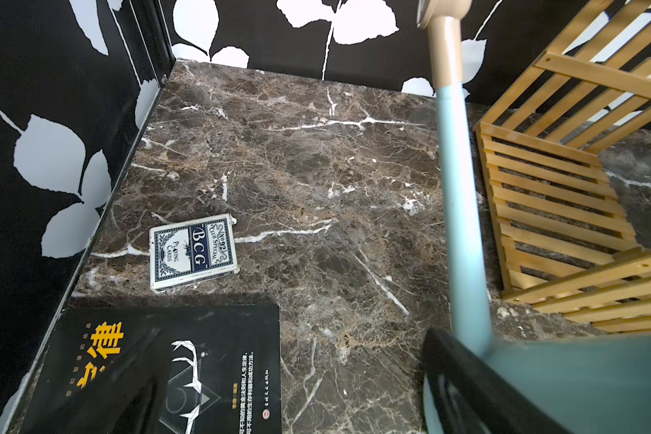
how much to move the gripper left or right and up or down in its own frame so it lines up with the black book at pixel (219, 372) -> In gripper coordinates, pointing the fingers straight at the black book at pixel (219, 372) calls for a shift of 6.9 centimeters left and 15.9 centimeters down.
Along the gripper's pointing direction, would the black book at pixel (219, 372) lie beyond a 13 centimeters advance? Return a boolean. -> false
